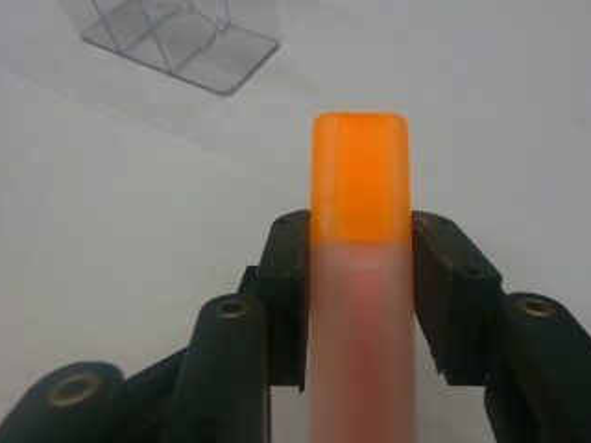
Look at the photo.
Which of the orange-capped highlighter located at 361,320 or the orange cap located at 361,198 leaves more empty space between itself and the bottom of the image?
the orange cap
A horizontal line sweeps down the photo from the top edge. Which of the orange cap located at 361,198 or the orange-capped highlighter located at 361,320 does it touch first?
the orange cap
